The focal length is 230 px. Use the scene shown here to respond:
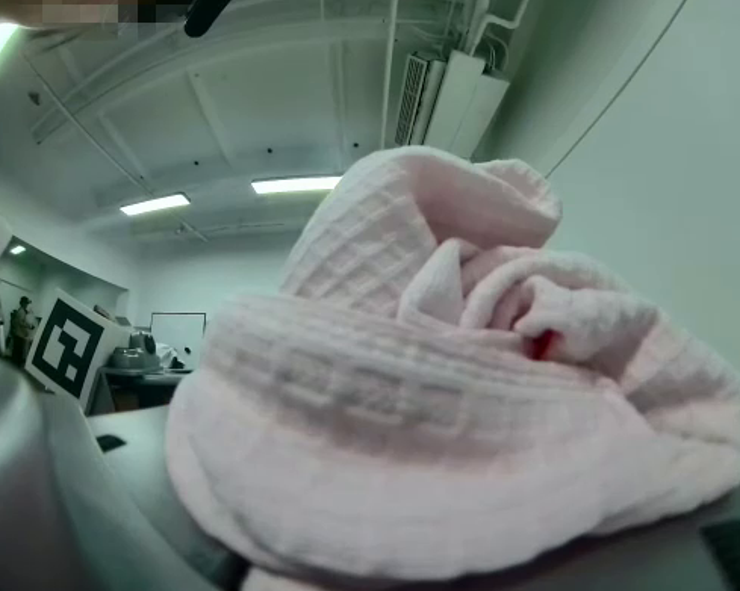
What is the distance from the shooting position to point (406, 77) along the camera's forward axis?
129.6 cm

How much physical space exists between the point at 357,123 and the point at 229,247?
299.8 centimetres

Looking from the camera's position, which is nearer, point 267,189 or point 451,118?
point 451,118

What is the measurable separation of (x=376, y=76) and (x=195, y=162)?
261.2 centimetres

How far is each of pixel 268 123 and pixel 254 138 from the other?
29.1 cm

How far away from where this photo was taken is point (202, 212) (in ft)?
10.25

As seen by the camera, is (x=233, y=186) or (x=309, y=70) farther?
(x=233, y=186)

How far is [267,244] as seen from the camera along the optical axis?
3.69 meters

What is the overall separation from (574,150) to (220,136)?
3.41 meters

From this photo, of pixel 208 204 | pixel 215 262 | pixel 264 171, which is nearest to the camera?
pixel 264 171

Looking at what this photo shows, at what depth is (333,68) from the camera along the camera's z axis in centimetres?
153.5

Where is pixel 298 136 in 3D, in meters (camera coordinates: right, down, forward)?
(-0.878, -1.865, 2.285)

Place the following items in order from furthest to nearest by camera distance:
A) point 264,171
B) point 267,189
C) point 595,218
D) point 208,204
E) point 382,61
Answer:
1. point 208,204
2. point 264,171
3. point 267,189
4. point 382,61
5. point 595,218

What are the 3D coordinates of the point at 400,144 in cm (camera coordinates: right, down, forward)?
(28.6, -148.3, 194.0)

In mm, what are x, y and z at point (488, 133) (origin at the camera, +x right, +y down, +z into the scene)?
(1245, -1696, 1876)

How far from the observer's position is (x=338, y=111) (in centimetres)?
198.3

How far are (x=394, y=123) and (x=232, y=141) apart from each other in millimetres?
1976

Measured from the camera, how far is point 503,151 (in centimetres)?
170.7

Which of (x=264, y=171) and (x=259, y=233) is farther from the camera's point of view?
(x=259, y=233)

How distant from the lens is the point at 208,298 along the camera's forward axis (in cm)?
345.2

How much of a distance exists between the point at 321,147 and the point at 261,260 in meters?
2.10

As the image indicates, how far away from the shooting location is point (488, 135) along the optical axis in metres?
1.88

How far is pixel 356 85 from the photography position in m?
1.71
